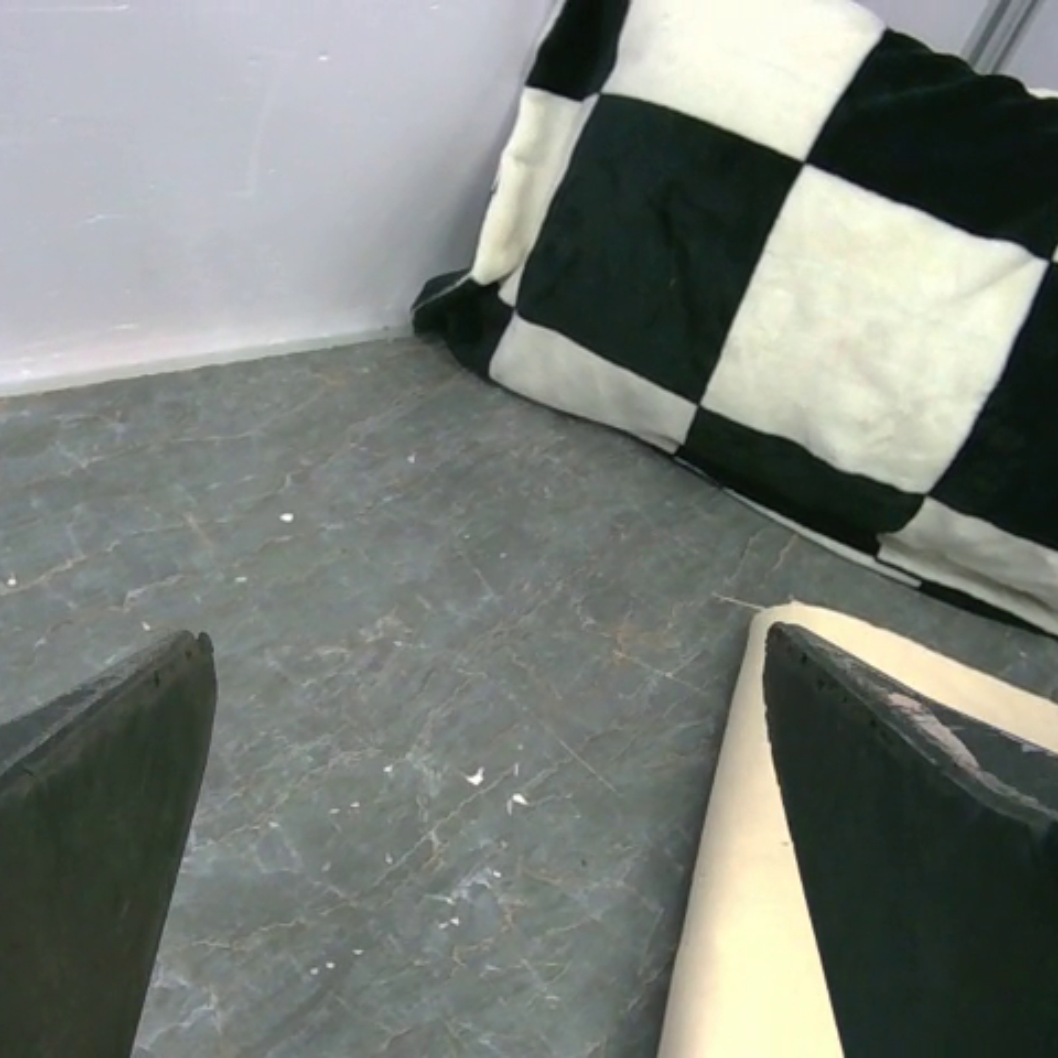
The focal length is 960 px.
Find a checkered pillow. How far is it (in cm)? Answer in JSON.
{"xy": [1010, 329], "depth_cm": 52.8}
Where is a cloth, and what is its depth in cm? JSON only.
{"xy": [752, 1008], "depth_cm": 40.5}
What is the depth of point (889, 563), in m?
0.653
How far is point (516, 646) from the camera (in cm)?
55.8
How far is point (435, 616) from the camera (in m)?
0.562
